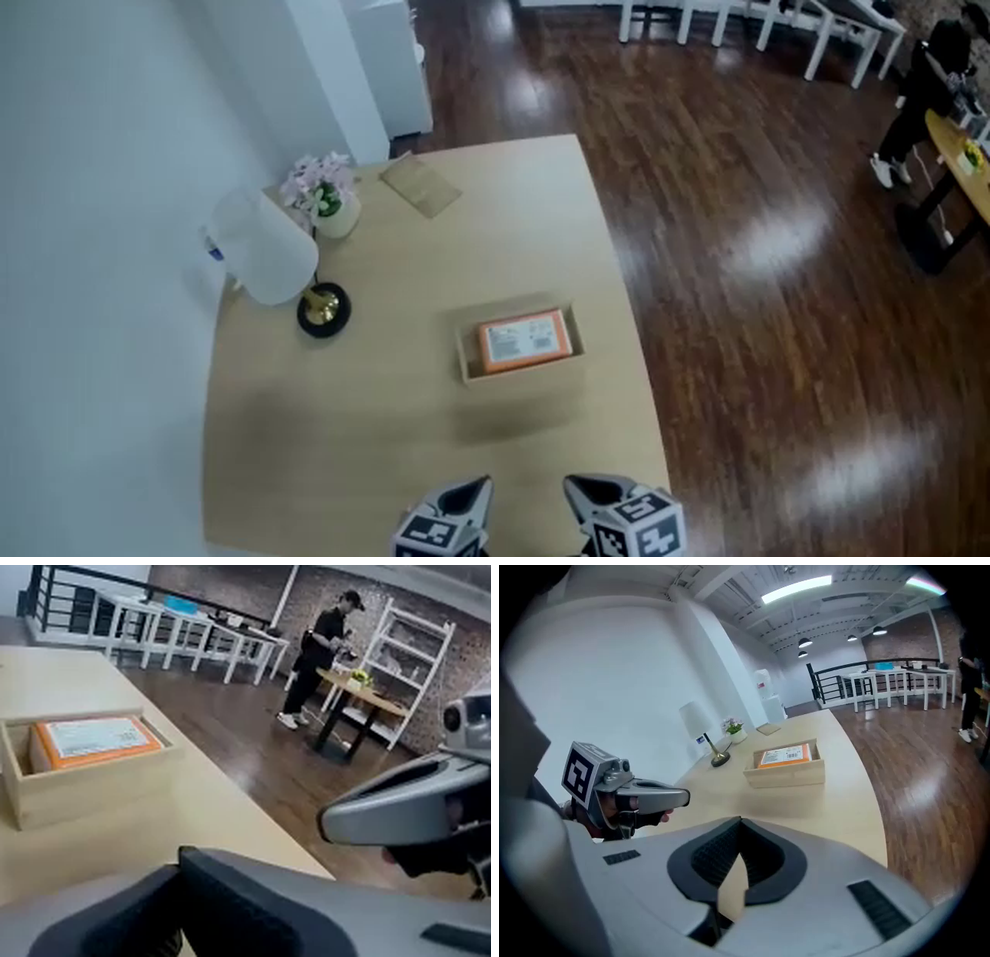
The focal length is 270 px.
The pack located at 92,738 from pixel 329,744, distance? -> Around 9.5ft
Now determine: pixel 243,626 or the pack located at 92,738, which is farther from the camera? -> Pixel 243,626
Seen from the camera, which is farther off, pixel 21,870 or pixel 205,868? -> Pixel 21,870
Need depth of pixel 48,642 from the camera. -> Around 7.6ft
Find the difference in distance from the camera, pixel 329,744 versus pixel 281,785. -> Around 3.2ft
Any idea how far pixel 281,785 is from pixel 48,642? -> Around 9.2ft
